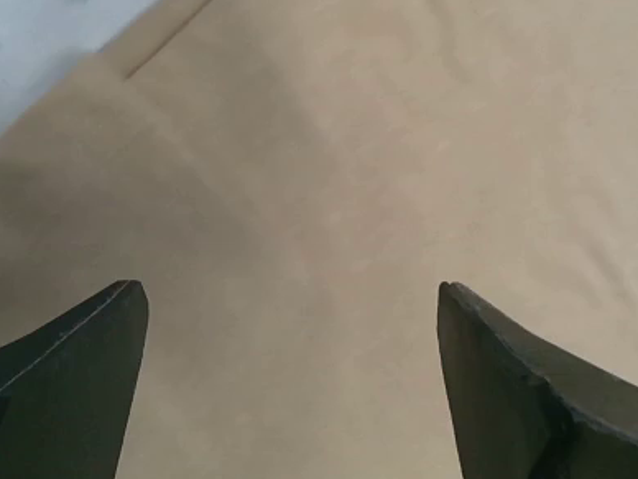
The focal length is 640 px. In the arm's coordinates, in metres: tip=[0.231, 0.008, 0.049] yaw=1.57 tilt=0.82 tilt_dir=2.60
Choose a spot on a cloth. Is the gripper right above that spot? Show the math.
Cloth: at (457, 78)
Going straight down, the gripper lands at: (220, 251)
Error right in the picture ~ 0.086 m
Error up in the picture ~ 0.050 m
Picture right, in the arm's axes = (cos(yaw), sin(yaw)) = (cos(1.57), sin(1.57)) = (0.001, 1.000)
Picture up, in the arm's axes = (-sin(yaw), cos(yaw)) = (-1.000, 0.001)
Move = error right * picture right + error up * picture up = 0.086 * (0.001, 1.000) + 0.050 * (-1.000, 0.001) = (-0.050, 0.086) m
Goal = tip + move = (0.231, 0.008) + (-0.050, 0.086) = (0.181, 0.094) m
Distance to move = sqrt((-0.050)**2 + 0.086**2) = 0.099 m
Lined up (within 0.02 m)? 0.099 >= 0.02, so no
